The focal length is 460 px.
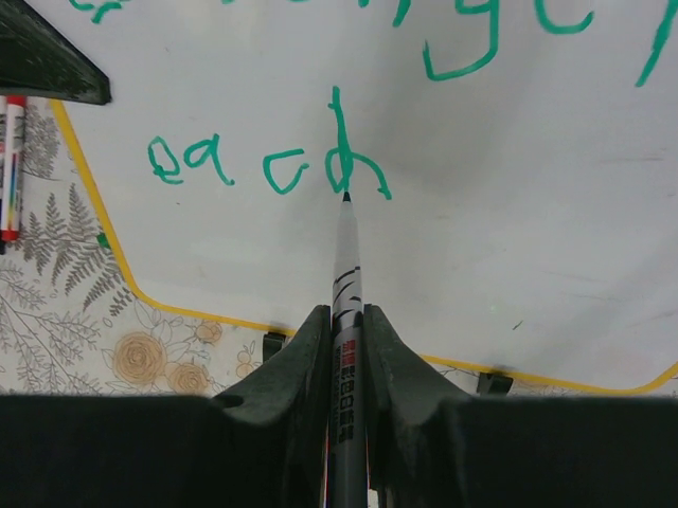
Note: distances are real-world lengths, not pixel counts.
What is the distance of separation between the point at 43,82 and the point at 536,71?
19.9cm

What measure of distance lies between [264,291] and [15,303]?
0.21 metres

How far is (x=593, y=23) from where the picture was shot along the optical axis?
0.15m

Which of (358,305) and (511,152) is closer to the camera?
(358,305)

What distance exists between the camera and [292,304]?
0.953 feet

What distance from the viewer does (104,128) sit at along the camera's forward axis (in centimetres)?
21.4

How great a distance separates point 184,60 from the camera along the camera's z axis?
0.18m

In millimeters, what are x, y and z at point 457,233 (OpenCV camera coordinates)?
(58, -10, 226)

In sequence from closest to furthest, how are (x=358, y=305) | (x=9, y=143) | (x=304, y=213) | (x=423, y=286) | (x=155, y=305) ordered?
(x=358, y=305) < (x=304, y=213) < (x=423, y=286) < (x=155, y=305) < (x=9, y=143)

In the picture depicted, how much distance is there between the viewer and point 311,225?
0.787ft

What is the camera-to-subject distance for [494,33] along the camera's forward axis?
0.16 m

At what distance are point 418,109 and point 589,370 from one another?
0.21 meters

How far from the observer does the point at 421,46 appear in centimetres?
16.8

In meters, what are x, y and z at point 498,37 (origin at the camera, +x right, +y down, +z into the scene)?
(0.057, -0.077, 0.161)

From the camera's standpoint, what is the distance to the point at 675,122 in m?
0.17

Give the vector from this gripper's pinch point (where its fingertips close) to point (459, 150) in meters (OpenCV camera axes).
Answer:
(0.049, -0.064, 0.045)

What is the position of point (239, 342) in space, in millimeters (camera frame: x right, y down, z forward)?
(-73, 65, 337)

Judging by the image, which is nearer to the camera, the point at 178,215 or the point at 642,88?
the point at 642,88

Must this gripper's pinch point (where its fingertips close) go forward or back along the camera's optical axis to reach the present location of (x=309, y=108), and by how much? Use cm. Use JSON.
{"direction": "forward", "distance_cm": 4.3}

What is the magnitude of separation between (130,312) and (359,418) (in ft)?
0.93

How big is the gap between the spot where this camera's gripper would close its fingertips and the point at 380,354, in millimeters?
49

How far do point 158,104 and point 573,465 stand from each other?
0.690 feet

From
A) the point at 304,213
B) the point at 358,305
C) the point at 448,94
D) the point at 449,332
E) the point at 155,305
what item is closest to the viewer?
the point at 358,305

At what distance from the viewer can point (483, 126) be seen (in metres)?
0.18

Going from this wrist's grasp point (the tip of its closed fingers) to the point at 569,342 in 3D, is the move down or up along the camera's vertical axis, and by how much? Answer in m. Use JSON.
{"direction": "down", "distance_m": 0.033}

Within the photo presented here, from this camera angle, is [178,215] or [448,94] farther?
[178,215]

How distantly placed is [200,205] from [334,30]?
0.381 ft
